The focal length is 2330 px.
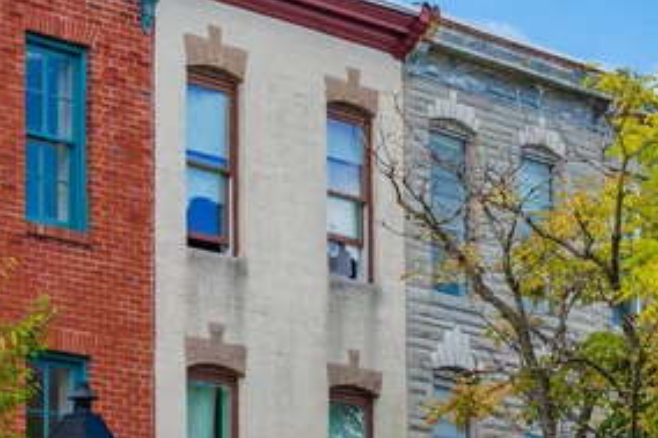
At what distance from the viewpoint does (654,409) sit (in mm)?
24971

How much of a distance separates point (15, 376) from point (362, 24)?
11600 mm

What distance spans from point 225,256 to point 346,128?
10.2ft

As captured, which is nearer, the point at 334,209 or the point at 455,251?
the point at 455,251

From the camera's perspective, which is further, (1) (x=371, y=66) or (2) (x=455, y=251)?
(1) (x=371, y=66)

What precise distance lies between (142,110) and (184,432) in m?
3.75

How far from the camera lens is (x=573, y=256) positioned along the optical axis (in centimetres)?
2703

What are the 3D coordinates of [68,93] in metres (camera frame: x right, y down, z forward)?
(-2.97, -1.43, 26.53)

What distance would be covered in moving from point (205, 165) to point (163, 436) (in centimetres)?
342

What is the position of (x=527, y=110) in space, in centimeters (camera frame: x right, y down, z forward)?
(276, -152, 3262)

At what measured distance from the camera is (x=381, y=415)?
2939cm

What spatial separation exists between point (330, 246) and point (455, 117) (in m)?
2.98

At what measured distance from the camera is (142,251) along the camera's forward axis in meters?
26.6

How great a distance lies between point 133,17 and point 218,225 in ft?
9.04

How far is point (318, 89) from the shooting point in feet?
96.3

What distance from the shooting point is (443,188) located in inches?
1234

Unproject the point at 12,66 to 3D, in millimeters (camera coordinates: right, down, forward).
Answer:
(-3482, -1684, 25613)

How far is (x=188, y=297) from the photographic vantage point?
89.0 ft

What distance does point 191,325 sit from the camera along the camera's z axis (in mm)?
27105

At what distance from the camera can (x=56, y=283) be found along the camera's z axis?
2560 centimetres
